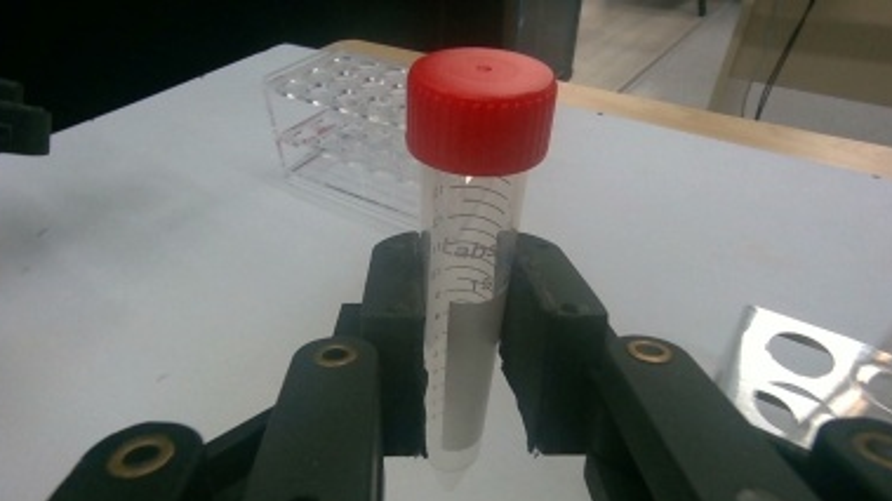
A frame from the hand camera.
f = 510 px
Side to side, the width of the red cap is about 1.9cm.
